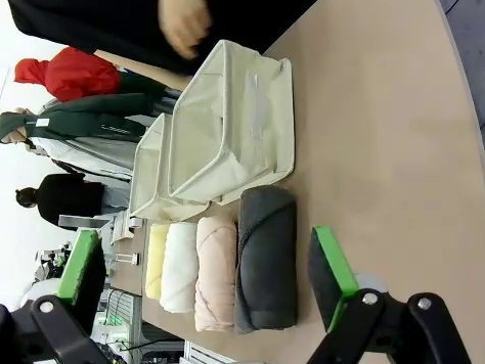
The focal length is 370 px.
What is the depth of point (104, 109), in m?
1.969
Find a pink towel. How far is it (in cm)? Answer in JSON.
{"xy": [217, 231], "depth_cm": 66.9}
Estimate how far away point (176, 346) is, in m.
2.046
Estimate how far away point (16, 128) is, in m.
2.057
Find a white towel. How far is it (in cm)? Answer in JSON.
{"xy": [178, 272], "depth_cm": 79.3}
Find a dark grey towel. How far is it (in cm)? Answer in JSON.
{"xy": [267, 286], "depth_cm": 47.1}
